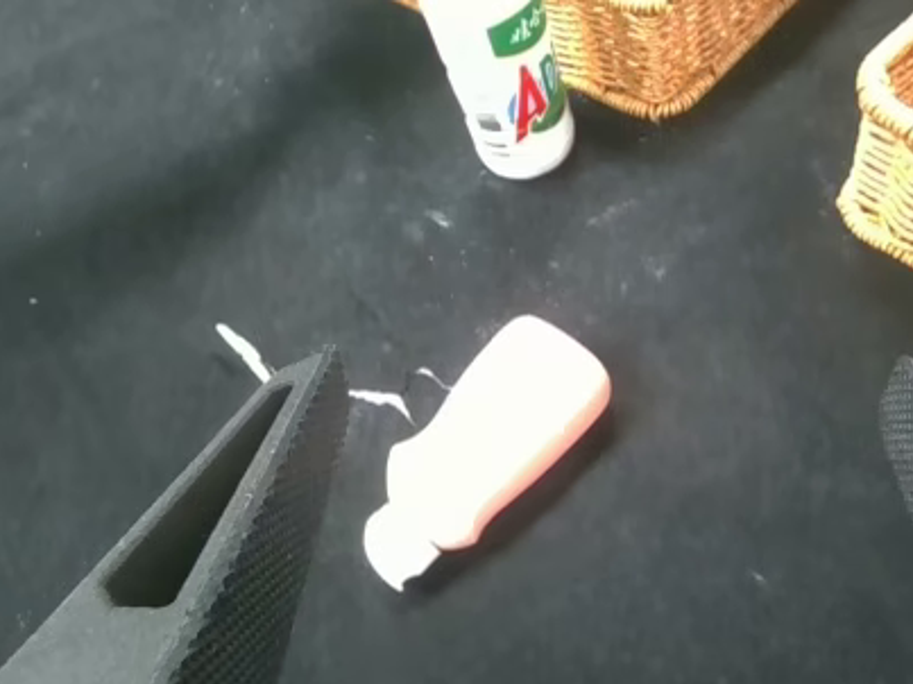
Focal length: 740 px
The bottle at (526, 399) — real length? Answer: 11.6 centimetres
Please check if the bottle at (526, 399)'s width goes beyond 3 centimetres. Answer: yep
